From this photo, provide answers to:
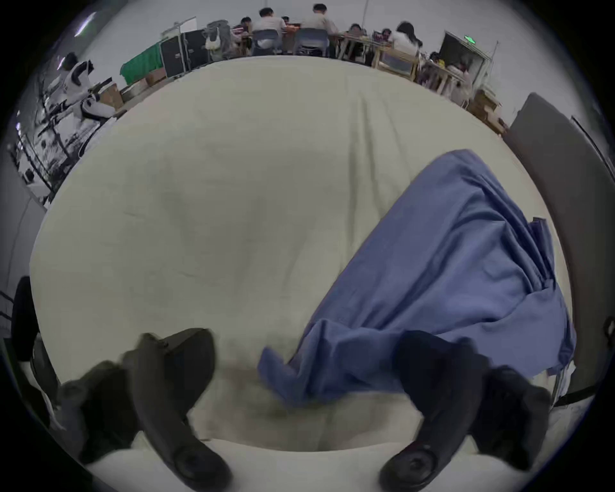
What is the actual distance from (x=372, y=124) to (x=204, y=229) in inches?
9.94

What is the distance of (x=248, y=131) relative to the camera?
196 millimetres

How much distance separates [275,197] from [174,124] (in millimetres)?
301

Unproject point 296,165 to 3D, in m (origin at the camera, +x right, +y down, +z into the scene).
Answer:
(-0.011, -0.078, 0.165)

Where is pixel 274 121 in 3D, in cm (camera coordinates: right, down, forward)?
(-4.5, -17.0, 20.6)

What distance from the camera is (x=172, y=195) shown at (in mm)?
152

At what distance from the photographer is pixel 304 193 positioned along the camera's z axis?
0.495 ft

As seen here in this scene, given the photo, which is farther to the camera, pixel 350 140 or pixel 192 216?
pixel 350 140

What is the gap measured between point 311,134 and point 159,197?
0.188m

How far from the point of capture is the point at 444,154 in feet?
0.648

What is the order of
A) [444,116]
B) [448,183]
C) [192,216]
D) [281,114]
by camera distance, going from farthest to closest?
[444,116], [281,114], [448,183], [192,216]

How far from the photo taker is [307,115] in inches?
8.49

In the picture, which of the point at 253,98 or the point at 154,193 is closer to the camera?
the point at 154,193

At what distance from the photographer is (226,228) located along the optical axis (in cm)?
13.8

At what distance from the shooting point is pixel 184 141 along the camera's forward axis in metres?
0.196

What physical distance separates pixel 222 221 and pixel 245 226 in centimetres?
2.1

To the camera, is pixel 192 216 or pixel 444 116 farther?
pixel 444 116

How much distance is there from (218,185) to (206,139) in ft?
0.353

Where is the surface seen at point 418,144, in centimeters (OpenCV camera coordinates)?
(15.6, -14.5, 20.0)

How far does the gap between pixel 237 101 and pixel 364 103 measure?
232 millimetres

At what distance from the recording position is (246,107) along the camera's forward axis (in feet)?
0.769

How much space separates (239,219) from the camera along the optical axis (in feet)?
0.459

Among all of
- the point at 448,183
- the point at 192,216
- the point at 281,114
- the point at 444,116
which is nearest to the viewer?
the point at 192,216
